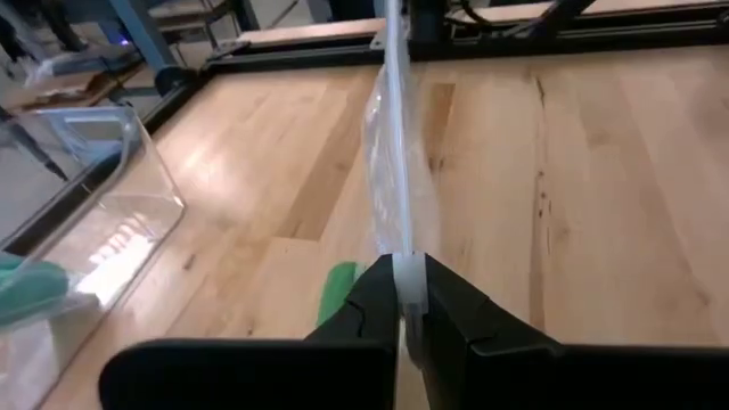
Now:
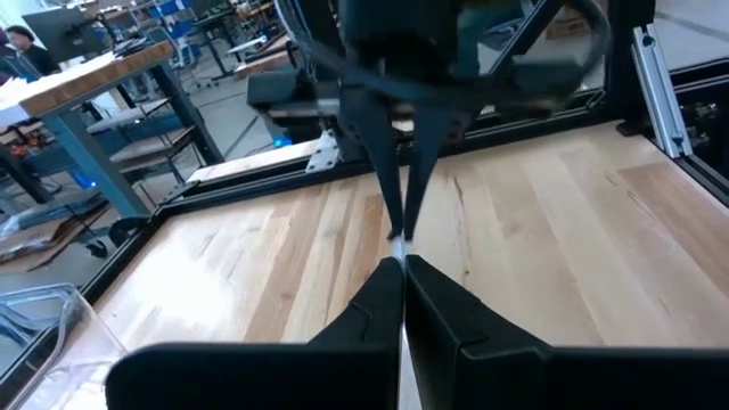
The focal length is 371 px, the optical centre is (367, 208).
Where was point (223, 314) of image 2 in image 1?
[273, 175]
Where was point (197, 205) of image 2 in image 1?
[247, 67]
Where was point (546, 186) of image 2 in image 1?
[646, 102]
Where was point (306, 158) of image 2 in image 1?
[369, 35]
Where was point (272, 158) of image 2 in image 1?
[330, 31]
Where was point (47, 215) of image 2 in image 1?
[81, 65]
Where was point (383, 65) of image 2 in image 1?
out of view
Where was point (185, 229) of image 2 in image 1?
[233, 89]
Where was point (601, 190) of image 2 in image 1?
[715, 116]
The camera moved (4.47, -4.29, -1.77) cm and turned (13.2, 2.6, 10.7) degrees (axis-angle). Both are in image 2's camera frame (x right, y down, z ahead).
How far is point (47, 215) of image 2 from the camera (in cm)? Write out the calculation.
Match in image 1: (81, 65)
Lens distortion: small
Without the rotation = (81, 65) rotated by (-13.2, -2.6, -10.7) degrees = (53, 208)
Disparity in y = 208 − 215 = -7 px, too small to triangulate
Depth by eye ≈ 187.4 cm
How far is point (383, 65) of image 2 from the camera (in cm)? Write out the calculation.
Match in image 1: out of view, so can't triangulate
Depth by eye ≈ 19.1 cm
